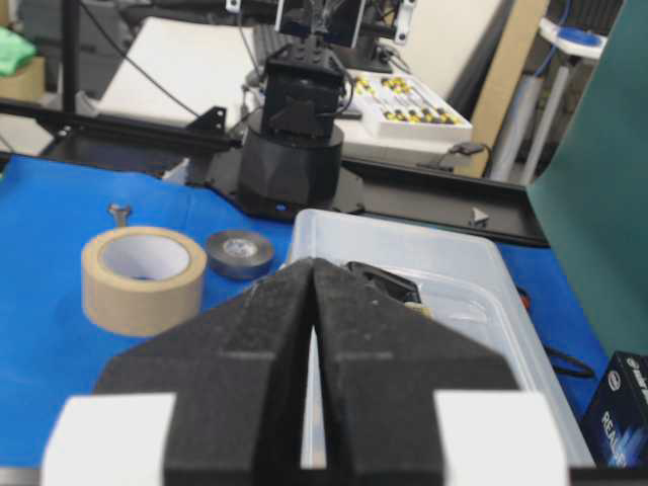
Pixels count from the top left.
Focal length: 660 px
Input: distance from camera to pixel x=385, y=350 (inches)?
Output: 3.6 in
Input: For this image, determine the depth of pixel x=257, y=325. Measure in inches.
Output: 4.1 in
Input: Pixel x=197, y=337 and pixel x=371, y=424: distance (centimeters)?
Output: 3.2 cm
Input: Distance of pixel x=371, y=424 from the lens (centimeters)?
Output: 7.7 cm
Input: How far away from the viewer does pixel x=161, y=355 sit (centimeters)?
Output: 8.9 cm
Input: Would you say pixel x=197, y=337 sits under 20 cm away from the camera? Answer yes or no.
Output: yes
